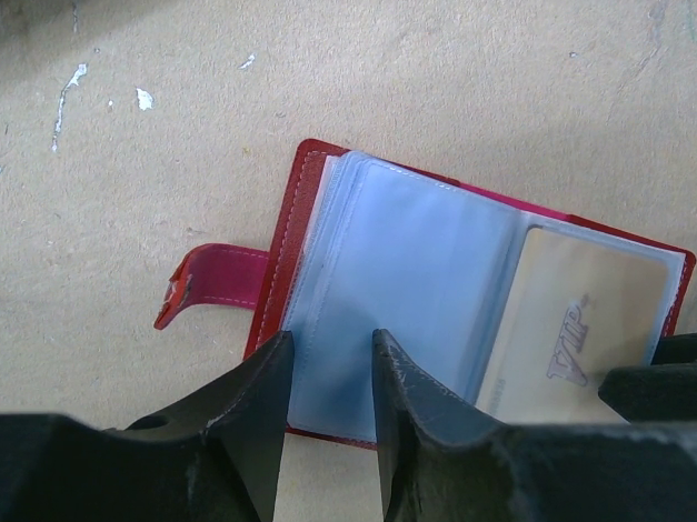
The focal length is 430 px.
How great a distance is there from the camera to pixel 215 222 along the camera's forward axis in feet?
0.49

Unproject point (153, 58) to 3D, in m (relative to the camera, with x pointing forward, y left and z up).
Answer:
(0.144, 0.065, 0.067)

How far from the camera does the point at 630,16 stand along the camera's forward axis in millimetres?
158

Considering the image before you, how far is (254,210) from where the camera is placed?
0.15 metres

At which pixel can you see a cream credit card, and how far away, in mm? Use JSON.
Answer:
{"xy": [573, 343], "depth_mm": 157}

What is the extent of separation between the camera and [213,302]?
0.15 m

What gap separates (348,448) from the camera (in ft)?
0.54

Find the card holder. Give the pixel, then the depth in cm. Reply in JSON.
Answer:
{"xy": [434, 274], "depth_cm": 15.0}

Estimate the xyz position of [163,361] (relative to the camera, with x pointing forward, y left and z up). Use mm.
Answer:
(154, 66, -36)

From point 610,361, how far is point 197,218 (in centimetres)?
16.0

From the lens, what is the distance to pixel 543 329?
156mm

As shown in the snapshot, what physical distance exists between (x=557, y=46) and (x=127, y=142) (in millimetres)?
156

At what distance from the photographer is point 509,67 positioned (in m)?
0.15

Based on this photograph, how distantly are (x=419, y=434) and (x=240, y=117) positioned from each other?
4.87 inches

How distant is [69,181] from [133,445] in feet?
0.44

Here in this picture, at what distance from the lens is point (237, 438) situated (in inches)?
2.82
